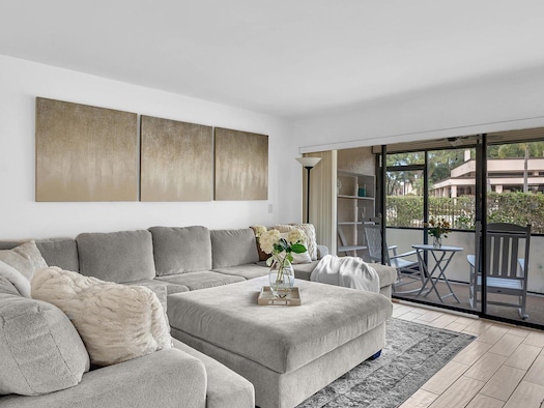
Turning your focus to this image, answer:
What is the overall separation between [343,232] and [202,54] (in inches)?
134

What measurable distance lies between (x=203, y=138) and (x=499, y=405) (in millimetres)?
3794

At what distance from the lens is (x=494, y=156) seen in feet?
13.6

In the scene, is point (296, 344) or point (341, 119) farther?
point (341, 119)

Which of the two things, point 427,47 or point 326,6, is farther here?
point 427,47

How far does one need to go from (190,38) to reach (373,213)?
10.8ft

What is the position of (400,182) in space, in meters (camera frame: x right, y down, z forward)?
(1.65, -0.27, 4.93)

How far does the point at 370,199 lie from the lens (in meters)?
5.23

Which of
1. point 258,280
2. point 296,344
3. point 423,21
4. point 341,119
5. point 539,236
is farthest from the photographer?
point 341,119

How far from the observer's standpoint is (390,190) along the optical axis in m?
5.01

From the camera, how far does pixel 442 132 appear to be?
14.0ft

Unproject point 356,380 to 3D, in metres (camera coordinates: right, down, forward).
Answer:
(0.59, 1.22, 2.64)

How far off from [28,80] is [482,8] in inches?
141

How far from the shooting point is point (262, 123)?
5.45 meters

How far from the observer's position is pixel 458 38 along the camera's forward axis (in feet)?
9.37

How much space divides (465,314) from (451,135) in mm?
1973

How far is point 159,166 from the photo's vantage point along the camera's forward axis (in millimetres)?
4226

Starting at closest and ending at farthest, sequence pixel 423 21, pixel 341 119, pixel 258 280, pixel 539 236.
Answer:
pixel 423 21, pixel 258 280, pixel 539 236, pixel 341 119

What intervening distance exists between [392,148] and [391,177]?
1.22 feet

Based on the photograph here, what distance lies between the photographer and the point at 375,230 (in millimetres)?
5029

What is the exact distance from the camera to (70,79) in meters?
3.65

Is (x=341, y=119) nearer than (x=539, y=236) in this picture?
No

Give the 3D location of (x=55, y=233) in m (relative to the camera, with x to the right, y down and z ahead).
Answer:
(-1.99, 0.27, 3.58)
